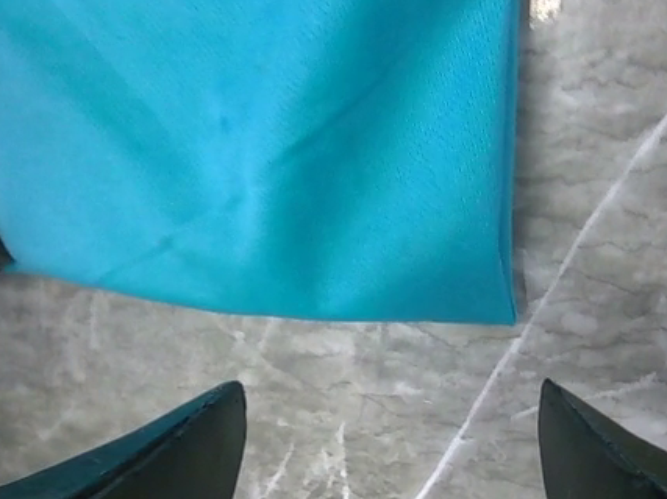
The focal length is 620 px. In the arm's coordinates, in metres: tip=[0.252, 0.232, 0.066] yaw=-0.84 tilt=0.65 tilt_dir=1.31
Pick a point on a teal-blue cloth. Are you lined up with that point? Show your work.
Teal-blue cloth: at (247, 133)
Spot straight below the gripper: (460, 329)
Error right in the picture ~ -0.056 m
Error up in the picture ~ 0.060 m
Picture right, in the arm's axes = (cos(yaw), sin(yaw)) = (cos(-0.84), sin(-0.84)) = (0.667, -0.745)
Picture up, in the arm's axes = (-sin(yaw), cos(yaw)) = (0.745, 0.667)
Move = error right * picture right + error up * picture up = -0.056 * (0.667, -0.745) + 0.060 * (0.745, 0.667) = (0.007, 0.082) m
New position = tip + move = (0.252, 0.232) + (0.007, 0.082) = (0.259, 0.314) m
Length of the move = sqrt(0.007**2 + 0.082**2) = 0.082 m
Lined up (within 0.02 m)? 0.082 >= 0.02, so no
